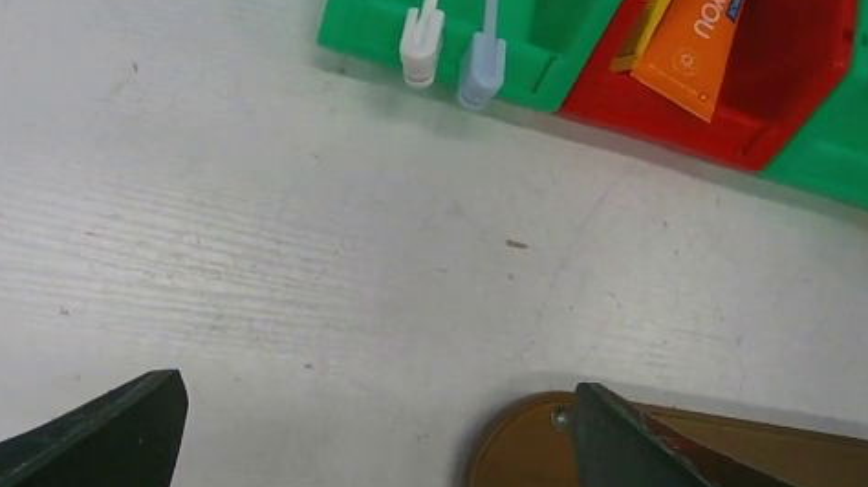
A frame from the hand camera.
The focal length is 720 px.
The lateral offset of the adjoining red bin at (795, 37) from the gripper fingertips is 20 cm to the right.
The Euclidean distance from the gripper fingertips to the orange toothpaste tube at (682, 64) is 28 cm.
